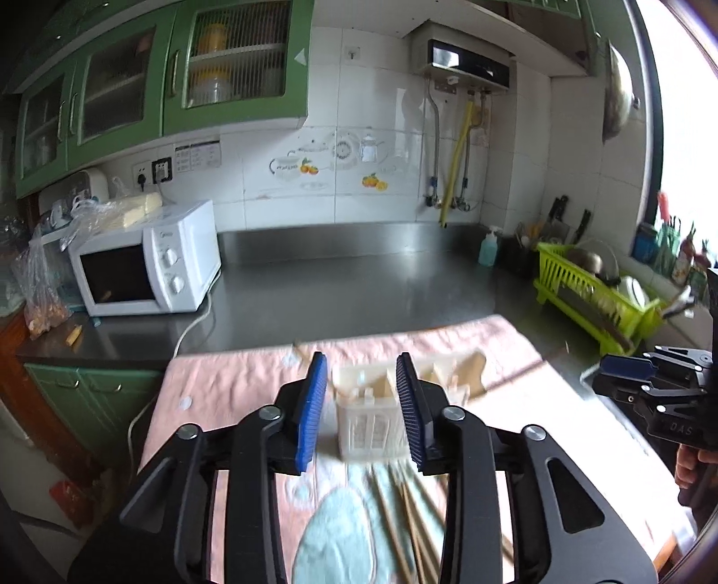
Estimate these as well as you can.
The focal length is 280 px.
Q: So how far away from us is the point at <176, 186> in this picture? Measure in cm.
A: 76.8 centimeters
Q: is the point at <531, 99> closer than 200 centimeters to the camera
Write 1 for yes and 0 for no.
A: 1
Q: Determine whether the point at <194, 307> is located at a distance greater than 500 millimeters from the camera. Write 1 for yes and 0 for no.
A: 1
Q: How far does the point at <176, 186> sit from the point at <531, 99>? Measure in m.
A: 1.396 meters
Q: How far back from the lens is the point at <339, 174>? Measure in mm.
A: 923 millimeters
